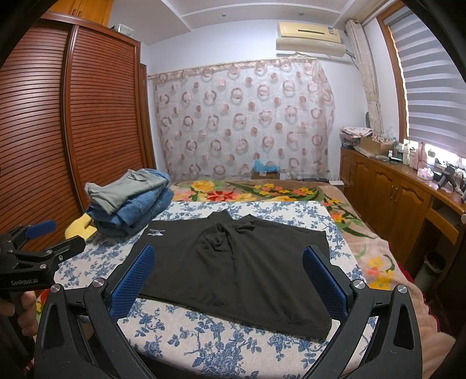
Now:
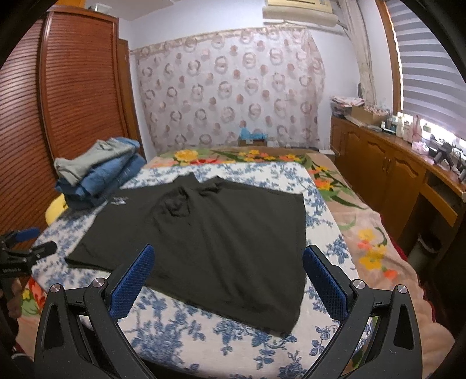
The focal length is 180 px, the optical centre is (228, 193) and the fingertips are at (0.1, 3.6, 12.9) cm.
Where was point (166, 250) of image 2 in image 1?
[217, 281]
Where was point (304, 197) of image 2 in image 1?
[326, 234]
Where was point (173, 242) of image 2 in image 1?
[221, 274]
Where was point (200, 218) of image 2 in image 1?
[242, 253]
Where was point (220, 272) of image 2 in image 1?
[268, 297]
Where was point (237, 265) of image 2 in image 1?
[280, 292]
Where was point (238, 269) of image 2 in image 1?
[282, 295]
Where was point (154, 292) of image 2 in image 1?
[210, 317]
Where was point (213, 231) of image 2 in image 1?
[256, 265]
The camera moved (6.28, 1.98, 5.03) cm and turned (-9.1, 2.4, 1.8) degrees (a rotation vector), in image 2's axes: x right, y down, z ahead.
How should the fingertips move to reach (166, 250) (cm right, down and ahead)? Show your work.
Match in image 1: (217, 281)
Lens distortion: too large to triangulate
Depth ≈ 23.7 cm
Right of the camera ≈ -8.8 cm
Down from the camera ≈ 8.2 cm
Offset = (right, down, depth) - fingertips = (-8.8, 8.2, 23.7) - (0.1, 3.6, 12.9) = (-8.9, 4.6, 10.8) cm
Between the fingers? no
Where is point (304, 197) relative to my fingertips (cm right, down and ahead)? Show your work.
Match in image 1: (326, 234)
Lens distortion: too large to triangulate
Depth ≈ 33.4 cm
Right of the camera ≈ 15.0 cm
Down from the camera ≈ 0.8 cm
Offset = (right, down, depth) - fingertips = (15.0, 0.8, 33.4) - (0.1, 3.6, 12.9) = (14.9, -2.8, 20.5) cm
Between the fingers? no
